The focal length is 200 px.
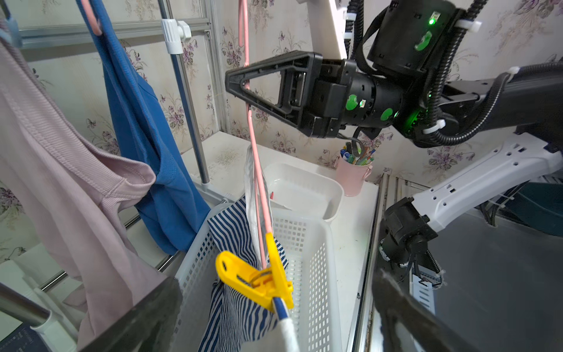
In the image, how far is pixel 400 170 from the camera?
0.697 m

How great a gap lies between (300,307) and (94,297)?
1.159 ft

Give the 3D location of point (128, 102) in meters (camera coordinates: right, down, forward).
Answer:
(-0.177, -0.079, 0.233)

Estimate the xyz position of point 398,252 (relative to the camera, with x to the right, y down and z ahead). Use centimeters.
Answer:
(26.7, 16.3, 43.8)

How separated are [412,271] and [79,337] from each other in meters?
0.629

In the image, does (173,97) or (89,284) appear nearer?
(89,284)

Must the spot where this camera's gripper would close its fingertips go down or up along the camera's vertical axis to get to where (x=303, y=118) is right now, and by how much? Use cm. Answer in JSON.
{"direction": "up", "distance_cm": 10.2}

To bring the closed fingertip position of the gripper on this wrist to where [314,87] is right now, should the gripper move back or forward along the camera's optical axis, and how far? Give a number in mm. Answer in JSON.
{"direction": "forward", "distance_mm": 93}

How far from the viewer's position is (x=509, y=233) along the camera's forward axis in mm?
549

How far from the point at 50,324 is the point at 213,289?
0.823ft

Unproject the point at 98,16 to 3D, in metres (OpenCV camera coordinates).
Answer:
(-0.153, -0.126, 0.168)

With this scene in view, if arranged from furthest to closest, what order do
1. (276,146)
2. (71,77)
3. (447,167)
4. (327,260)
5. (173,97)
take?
(276,146)
(173,97)
(447,167)
(71,77)
(327,260)

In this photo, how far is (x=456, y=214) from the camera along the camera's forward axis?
358mm

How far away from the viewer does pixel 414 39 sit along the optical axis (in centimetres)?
18.9

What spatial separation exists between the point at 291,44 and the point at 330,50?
0.550m

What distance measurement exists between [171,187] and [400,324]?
11.20 inches

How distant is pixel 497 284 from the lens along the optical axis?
44.6 cm

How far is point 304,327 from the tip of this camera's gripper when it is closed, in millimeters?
343

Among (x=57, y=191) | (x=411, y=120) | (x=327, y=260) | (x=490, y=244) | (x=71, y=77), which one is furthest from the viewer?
(x=490, y=244)

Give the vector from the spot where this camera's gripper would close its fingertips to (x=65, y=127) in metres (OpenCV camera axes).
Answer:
(-0.171, -0.085, 0.064)

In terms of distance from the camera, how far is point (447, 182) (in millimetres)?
370

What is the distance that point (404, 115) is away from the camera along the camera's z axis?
230 mm

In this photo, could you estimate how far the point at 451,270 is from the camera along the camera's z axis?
0.464 meters

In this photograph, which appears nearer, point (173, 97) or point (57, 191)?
point (57, 191)

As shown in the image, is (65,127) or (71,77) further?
(71,77)

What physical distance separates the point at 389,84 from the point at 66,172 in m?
0.328

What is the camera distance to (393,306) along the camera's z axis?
0.261ft
